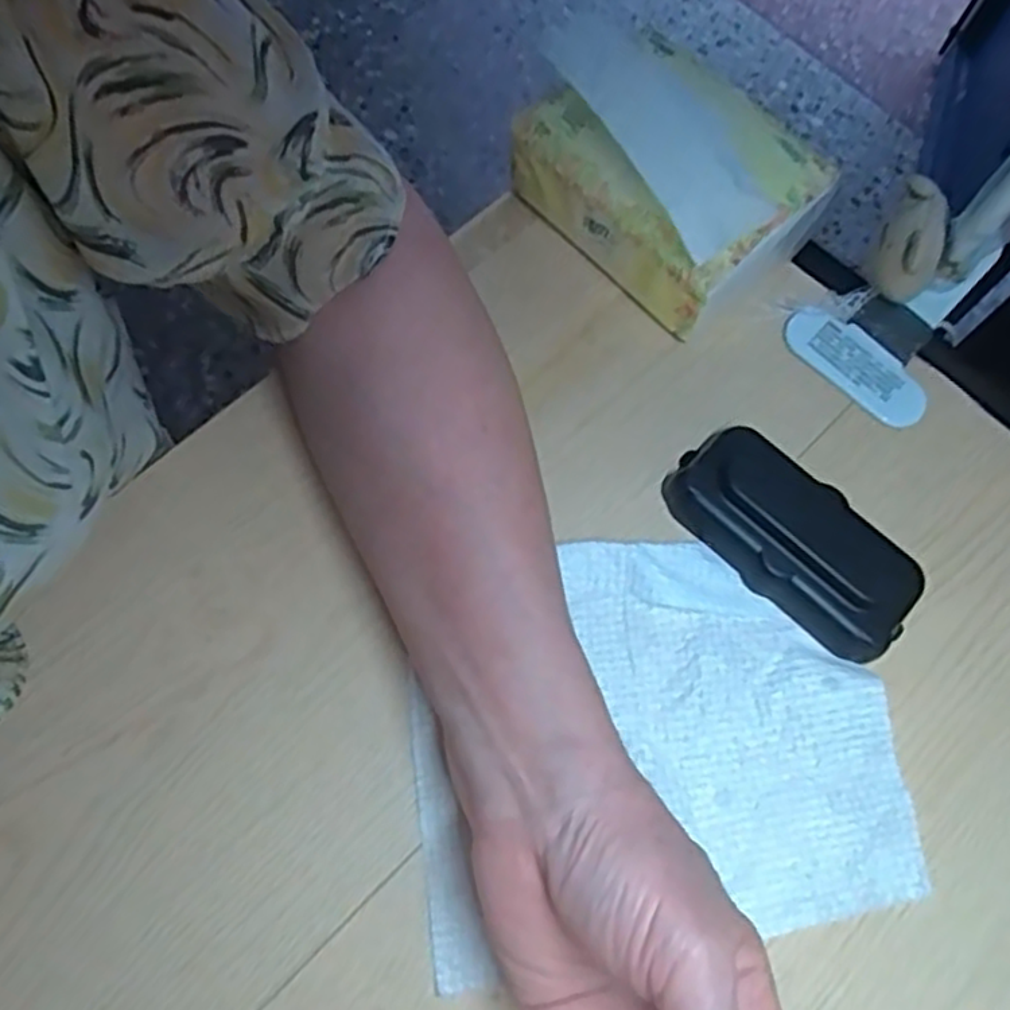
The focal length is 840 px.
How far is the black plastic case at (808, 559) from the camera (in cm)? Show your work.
Opposite edges: (689, 450), (896, 640)
Actual size: about 11.8 cm
Size in the image = sqrt((896 - 689)^2 + (640 - 450)^2) = 281 px
Depth = focal length * actual size / size in the image = 840 * 11.8 / 281 = 35.3 cm
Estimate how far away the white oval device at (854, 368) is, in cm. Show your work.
Opposite edges: (792, 314), (922, 416)
Actual size: about 7.7 cm
Size in the image = sqrt((922 - 792)^2 + (416 - 314)^2) = 165 px
Depth = focal length * actual size / size in the image = 840 * 7.7 / 165 = 39.2 cm
